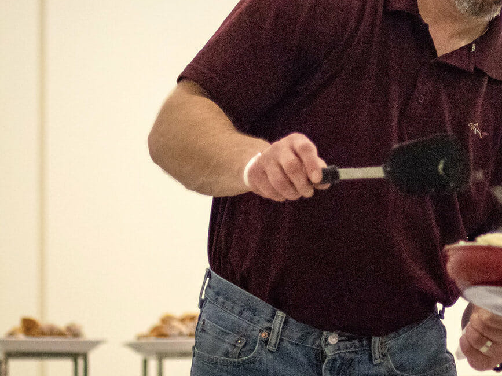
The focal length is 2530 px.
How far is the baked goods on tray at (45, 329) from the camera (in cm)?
492.4
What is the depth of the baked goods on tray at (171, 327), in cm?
499.4
